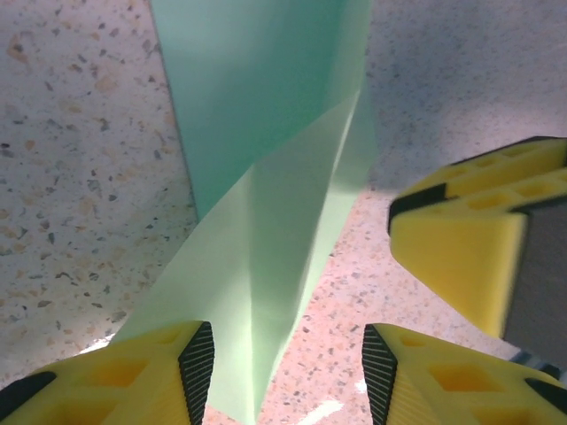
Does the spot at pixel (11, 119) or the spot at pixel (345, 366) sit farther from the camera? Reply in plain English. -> Comparing the spot at pixel (345, 366) and the spot at pixel (11, 119), the more distant object is the spot at pixel (345, 366).
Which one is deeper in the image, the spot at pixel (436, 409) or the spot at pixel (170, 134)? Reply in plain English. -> Seen from the camera, of the spot at pixel (170, 134) and the spot at pixel (436, 409) the further one is the spot at pixel (170, 134).
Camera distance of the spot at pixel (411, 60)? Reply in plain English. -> The depth of the spot at pixel (411, 60) is 181 mm.
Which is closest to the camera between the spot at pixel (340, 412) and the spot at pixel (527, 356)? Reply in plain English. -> Of the spot at pixel (527, 356) and the spot at pixel (340, 412), the one nearer the lens is the spot at pixel (340, 412).
